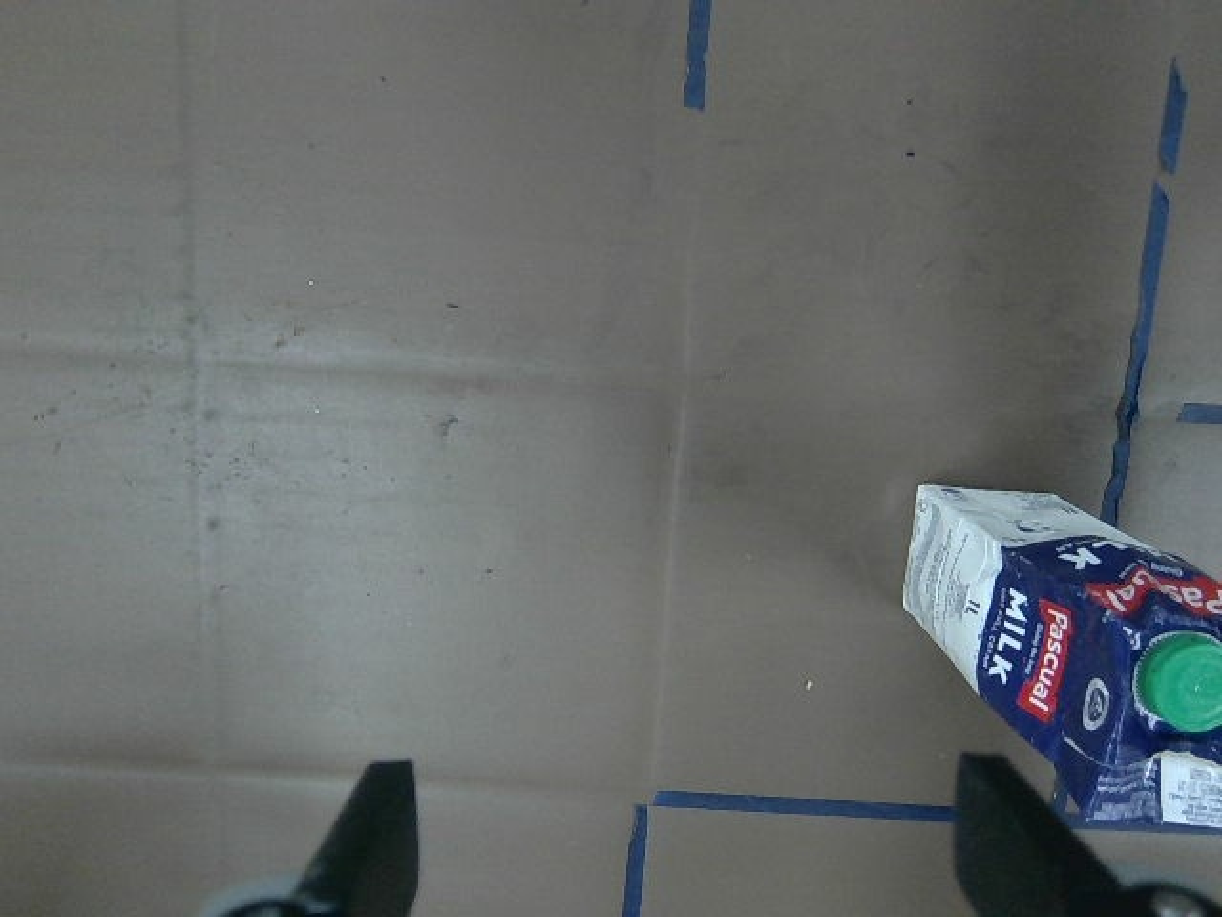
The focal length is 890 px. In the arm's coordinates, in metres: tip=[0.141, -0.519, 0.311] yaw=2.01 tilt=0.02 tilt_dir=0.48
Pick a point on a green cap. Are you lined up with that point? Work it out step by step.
Green cap: at (1177, 679)
Going straight down, the gripper lands at: (641, 498)
Offset right in the picture ≈ 0.169 m
Offset up in the picture ≈ -0.032 m
Picture right, in the arm's axes = (cos(yaw), sin(yaw)) = (cos(2.01), sin(2.01)) = (-0.425, 0.905)
Picture up, in the arm's axes = (-sin(yaw), cos(yaw)) = (-0.905, -0.425)
Move = offset right × picture right + offset up × picture up = 0.169 × (-0.425, 0.905) + (-0.032) × (-0.905, -0.425) = (-0.043, 0.167) m
New position = tip + move = (0.141, -0.519) + (-0.043, 0.167) = (0.098, -0.352) m
Distance to move = √((-0.043)² + 0.167²) = 0.172 m
Lined up (within 0.02 m)? 0.172 ≥ 0.02, so no
